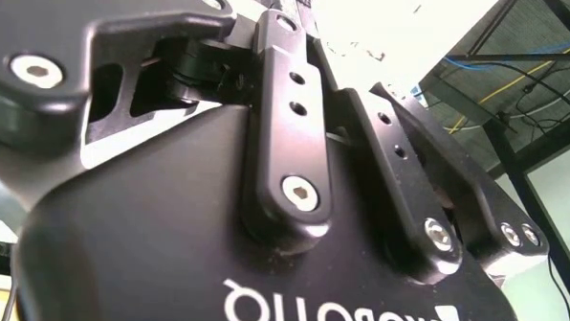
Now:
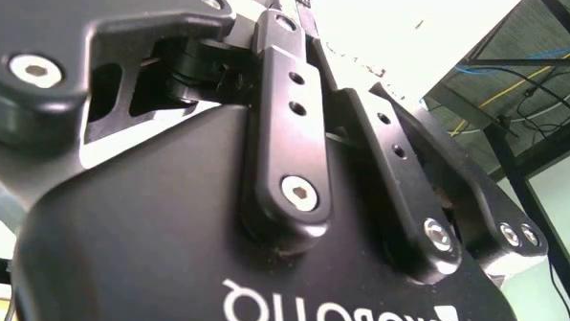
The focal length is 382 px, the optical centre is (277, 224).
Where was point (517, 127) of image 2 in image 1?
[517, 124]
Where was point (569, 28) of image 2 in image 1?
[567, 23]
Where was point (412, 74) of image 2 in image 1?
[410, 59]
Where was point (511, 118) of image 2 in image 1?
[510, 114]
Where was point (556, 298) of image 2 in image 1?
[556, 296]
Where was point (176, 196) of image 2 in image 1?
moved
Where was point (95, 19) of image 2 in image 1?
moved
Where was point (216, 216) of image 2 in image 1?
moved
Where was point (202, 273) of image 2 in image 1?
moved
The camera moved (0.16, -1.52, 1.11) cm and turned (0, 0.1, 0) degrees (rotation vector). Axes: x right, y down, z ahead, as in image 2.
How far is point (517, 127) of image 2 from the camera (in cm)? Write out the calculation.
In image 1: (517, 124)
Lens distortion: small
Corrected for the turn = (517, 124) rotated by (0, -0.1, 0) degrees = (516, 124)
Disparity in y = 124 - 127 = -3 px, too small to triangulate
Depth ≈ 131.3 cm
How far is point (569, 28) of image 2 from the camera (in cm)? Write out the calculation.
In image 1: (567, 23)
Lens distortion: small
Corrected for the turn = (567, 23) rotated by (0, -0.1, 0) degrees = (566, 23)
Disparity in y = 23 - 28 = -5 px, too small to triangulate
Depth ≈ 94.4 cm
